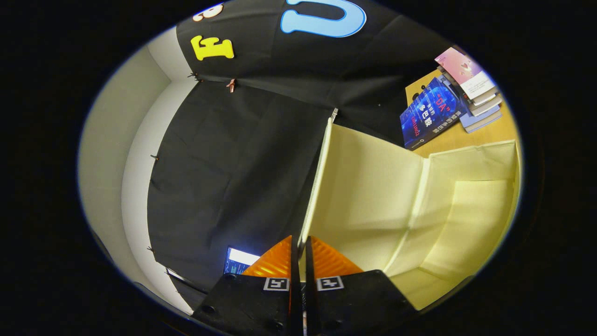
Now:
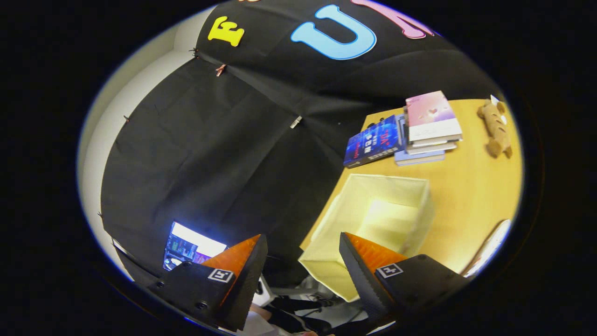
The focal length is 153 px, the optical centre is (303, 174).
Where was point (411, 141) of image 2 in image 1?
[471, 99]
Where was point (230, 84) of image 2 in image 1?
[248, 96]
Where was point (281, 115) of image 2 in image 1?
[316, 112]
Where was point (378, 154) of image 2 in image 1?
[442, 124]
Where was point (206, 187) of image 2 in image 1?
[259, 206]
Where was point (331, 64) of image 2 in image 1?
[340, 44]
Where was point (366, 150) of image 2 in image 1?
[427, 123]
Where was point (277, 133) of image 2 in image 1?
[318, 133]
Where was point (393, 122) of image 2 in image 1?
[439, 84]
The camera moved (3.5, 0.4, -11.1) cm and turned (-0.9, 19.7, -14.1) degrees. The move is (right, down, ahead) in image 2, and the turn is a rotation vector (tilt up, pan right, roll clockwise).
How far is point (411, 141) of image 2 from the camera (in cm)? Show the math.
In image 1: (471, 99)
Lens distortion: too large to triangulate
Depth ≈ 35.0 cm
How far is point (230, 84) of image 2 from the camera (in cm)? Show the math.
In image 1: (248, 96)
Lens distortion: too large to triangulate
Depth ≈ 85.7 cm
